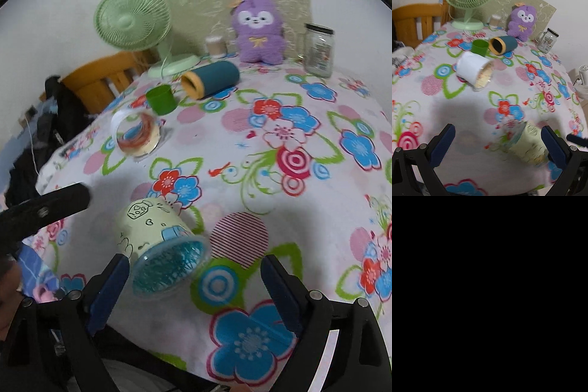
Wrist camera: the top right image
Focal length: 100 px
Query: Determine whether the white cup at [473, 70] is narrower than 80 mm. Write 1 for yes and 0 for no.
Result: 1
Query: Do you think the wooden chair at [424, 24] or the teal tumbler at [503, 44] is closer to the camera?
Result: teal tumbler
